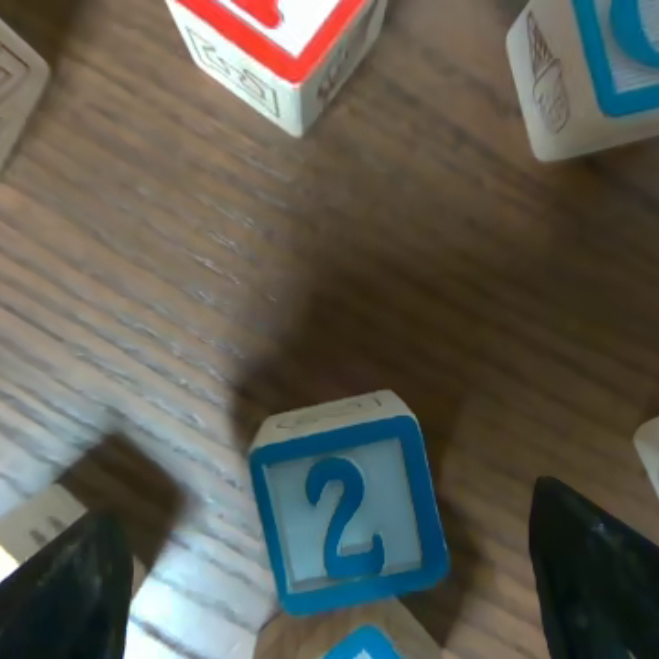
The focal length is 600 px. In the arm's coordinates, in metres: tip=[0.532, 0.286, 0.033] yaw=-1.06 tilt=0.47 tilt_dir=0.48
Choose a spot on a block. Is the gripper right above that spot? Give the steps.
Block: at (357, 550)
Spot straight below the gripper: (311, 535)
Gap right in the image ≈ 0.008 m
Gap up in the image ≈ -0.002 m
Image right, in the arm's axes = (cos(yaw), sin(yaw)) = (cos(-1.06), sin(-1.06)) = (0.489, -0.872)
Image up, in the arm's axes = (-sin(yaw), cos(yaw)) = (0.872, 0.489)
Move = gap right × image right + gap up × image up = 0.008 × (0.489, -0.872) + (-0.002) × (0.872, 0.489) = (0.002, -0.008) m
Goal = tip + move = (0.532, 0.286) + (0.002, -0.008) = (0.534, 0.278) m
Length of the move = √(0.002² + (-0.008)²) = 0.008 m
Lined up (within 0.02 m)? 0.008 < 0.02, so yes
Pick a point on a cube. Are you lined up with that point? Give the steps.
Cube: at (625, 64)
Spot straight below the gripper: (311, 535)
Gap right in the image ≈ 0.053 m
Gap up in the image ≈ 0.079 m
Image right, in the arm's axes = (cos(yaw), sin(yaw)) = (cos(-1.06), sin(-1.06)) = (0.489, -0.872)
Image up, in the arm's axes = (-sin(yaw), cos(yaw)) = (0.872, 0.489)
Move = gap right × image right + gap up × image up = 0.053 × (0.489, -0.872) + 0.079 × (0.872, 0.489) = (0.095, -0.008) m
Goal = tip + move = (0.532, 0.286) + (0.095, -0.008) = (0.627, 0.278) m
Length of the move = √(0.095² + (-0.008)²) = 0.095 m
Lined up (within 0.02 m)? 0.095 ≥ 0.02, so no
